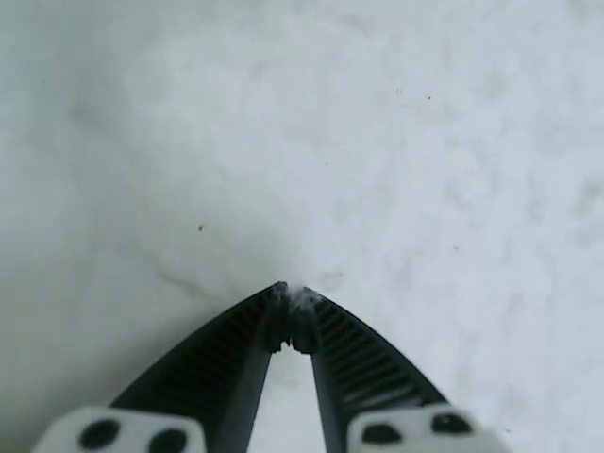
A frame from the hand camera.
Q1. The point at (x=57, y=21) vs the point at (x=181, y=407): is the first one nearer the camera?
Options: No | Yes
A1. No

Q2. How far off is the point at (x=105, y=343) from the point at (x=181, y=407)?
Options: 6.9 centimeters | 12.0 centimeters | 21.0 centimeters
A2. 6.9 centimeters

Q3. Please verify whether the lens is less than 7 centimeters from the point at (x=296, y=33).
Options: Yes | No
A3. No

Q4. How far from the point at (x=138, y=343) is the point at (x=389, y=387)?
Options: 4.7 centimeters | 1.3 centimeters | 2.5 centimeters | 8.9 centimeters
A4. 8.9 centimeters

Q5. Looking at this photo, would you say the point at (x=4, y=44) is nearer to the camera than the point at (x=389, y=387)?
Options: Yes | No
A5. No

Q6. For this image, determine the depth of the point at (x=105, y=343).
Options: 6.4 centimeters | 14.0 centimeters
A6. 14.0 centimeters

